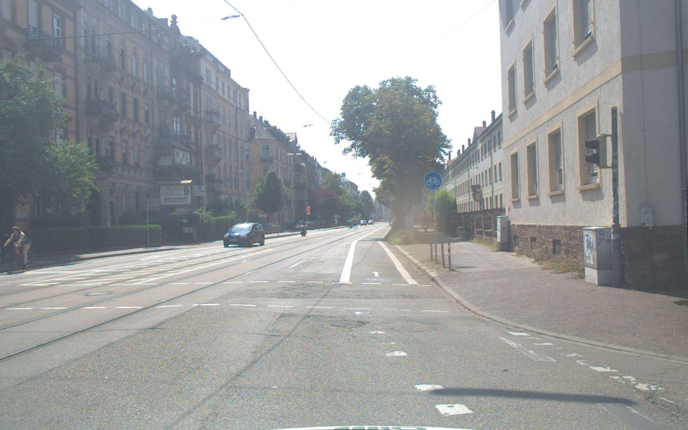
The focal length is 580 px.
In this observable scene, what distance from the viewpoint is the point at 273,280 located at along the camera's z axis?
1515 centimetres

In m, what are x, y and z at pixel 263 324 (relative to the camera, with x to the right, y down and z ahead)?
(-1.29, 1.62, 8.71)

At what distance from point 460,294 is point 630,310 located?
3870 millimetres

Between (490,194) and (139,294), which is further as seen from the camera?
(490,194)

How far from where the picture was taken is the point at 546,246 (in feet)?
55.6

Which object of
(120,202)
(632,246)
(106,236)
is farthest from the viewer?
(120,202)

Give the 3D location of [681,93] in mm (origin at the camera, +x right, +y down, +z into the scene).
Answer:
(5979, -2033, 10426)

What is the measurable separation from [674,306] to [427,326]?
386 centimetres

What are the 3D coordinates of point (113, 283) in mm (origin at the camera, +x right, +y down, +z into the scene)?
(-6473, 1877, 15846)

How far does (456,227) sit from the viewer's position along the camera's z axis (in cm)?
3959

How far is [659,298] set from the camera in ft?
31.3

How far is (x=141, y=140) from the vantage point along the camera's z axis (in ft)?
163

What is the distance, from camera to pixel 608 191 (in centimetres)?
1189

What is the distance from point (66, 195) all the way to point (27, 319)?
1763cm

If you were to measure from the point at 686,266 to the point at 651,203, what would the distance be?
1213mm

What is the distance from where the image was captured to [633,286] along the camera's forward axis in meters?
10.6

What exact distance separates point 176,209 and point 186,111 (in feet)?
61.4

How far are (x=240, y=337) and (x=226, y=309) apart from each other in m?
2.51

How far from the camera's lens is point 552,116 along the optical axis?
622 inches

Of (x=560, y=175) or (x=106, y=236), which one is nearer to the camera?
(x=560, y=175)

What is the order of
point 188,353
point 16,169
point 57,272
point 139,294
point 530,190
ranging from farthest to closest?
1. point 16,169
2. point 57,272
3. point 530,190
4. point 139,294
5. point 188,353

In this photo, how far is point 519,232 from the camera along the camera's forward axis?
67.2ft
